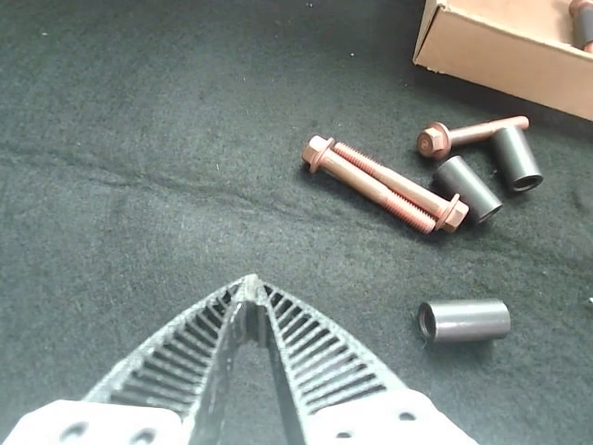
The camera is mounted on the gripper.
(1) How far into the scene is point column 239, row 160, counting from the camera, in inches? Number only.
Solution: 8.6
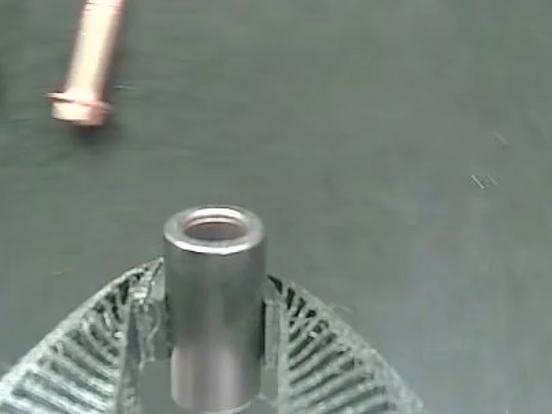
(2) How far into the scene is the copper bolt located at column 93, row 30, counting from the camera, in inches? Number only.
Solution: 10.2
